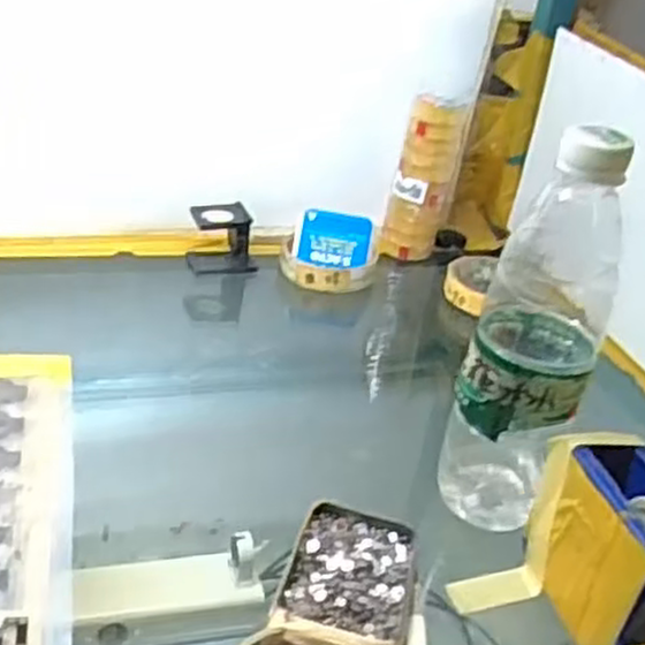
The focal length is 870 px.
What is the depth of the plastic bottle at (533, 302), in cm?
46.1
